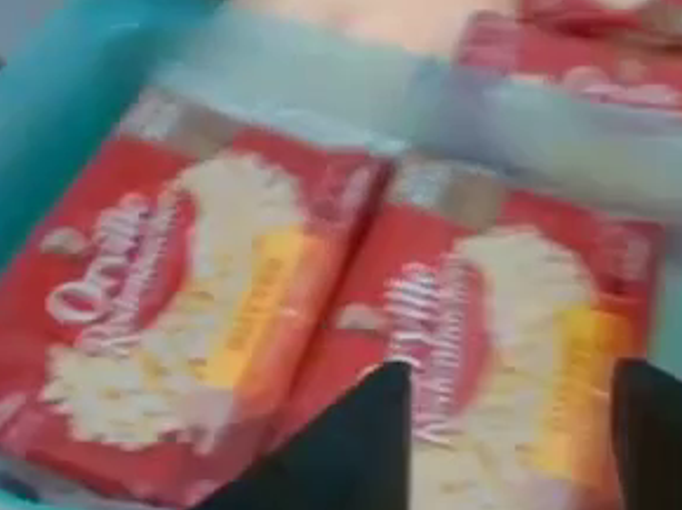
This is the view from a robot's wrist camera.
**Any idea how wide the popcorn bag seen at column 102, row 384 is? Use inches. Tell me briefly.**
The popcorn bag seen at column 102, row 384 measures 4 inches across.

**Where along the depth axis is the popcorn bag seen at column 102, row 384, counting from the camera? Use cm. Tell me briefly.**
The depth of the popcorn bag seen at column 102, row 384 is 23 centimetres.

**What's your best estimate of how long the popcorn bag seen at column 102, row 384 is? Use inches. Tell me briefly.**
At its longest, the popcorn bag seen at column 102, row 384 measures roughly 6 inches.

